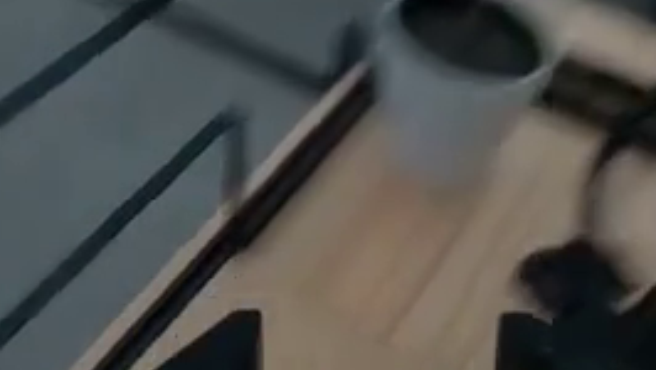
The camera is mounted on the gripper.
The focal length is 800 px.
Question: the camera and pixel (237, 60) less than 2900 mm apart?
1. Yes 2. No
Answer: 1

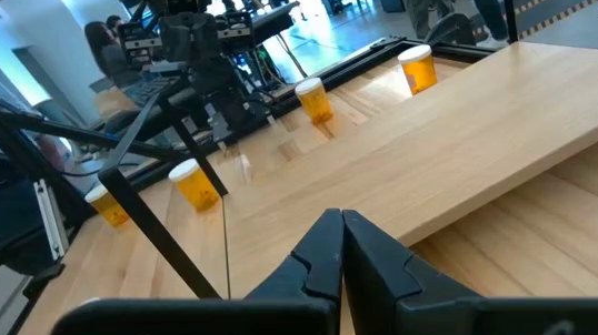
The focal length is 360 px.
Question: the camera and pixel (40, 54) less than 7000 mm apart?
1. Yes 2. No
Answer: 1

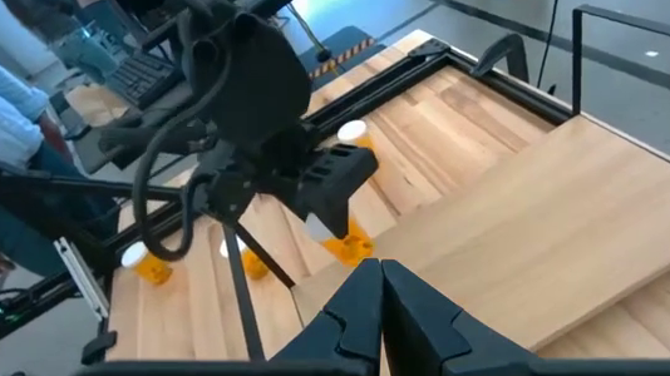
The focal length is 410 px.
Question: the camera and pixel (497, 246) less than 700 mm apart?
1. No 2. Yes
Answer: 2

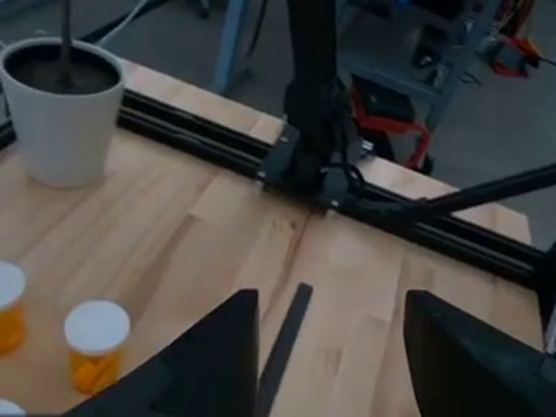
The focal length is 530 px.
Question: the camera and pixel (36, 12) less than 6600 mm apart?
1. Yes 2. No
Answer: 1

